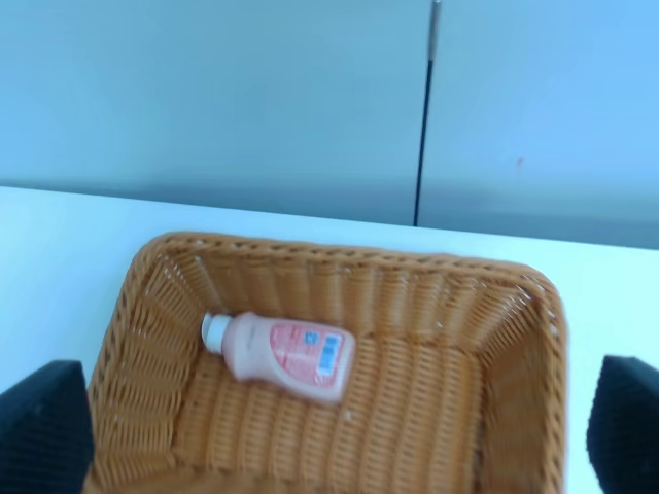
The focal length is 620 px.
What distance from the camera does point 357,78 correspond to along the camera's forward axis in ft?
1.30

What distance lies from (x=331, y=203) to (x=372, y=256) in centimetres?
15.1

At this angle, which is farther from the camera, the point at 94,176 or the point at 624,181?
the point at 94,176

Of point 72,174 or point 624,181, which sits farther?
point 72,174

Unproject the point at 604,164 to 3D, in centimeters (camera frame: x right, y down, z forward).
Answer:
(20.2, -6.3, 45.6)

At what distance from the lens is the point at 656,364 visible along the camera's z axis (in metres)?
0.47

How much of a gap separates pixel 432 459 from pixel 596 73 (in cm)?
27.2

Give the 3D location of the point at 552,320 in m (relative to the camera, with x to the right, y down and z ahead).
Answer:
(0.143, 0.044, 0.398)

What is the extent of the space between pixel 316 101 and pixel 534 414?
0.809ft

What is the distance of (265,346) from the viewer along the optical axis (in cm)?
44.5

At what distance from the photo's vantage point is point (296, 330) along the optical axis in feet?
1.47

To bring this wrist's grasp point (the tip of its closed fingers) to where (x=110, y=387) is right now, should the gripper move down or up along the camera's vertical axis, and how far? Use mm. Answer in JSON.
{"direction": "down", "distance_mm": 58}

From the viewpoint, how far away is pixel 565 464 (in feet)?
1.18

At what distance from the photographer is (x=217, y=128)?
1.531ft

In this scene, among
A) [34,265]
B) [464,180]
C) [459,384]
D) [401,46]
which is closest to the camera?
[401,46]

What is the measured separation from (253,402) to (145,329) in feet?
0.32

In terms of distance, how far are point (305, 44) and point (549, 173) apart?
0.718ft

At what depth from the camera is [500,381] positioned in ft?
1.43

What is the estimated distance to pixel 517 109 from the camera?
409mm

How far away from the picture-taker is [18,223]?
0.57 m

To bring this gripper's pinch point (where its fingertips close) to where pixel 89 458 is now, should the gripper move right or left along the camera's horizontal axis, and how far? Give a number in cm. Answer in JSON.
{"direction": "left", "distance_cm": 4.9}

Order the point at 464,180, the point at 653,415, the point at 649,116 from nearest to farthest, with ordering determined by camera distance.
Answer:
the point at 653,415
the point at 649,116
the point at 464,180

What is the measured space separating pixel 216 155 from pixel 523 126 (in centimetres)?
23.7

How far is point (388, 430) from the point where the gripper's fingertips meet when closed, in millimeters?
342

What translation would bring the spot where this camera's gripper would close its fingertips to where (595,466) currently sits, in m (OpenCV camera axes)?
(0.048, 0.012, 0.004)

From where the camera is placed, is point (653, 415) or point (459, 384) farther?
point (459, 384)

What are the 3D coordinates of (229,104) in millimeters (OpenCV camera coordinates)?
(-69, -103, 438)
